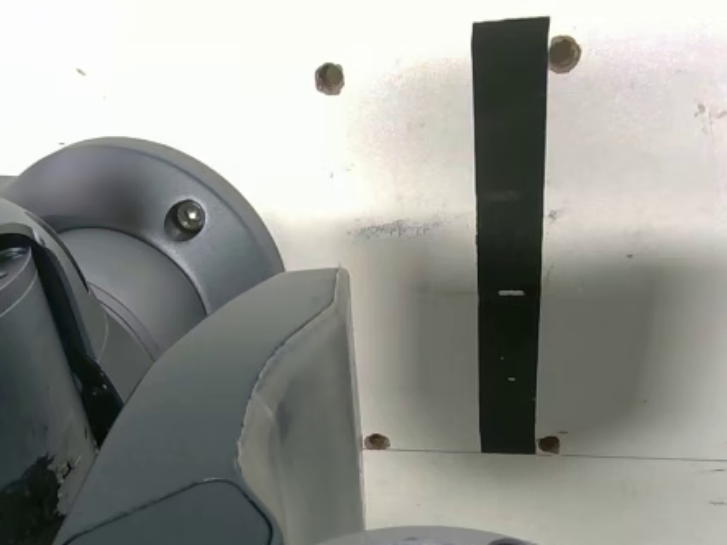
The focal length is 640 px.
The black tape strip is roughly two centimetres across.
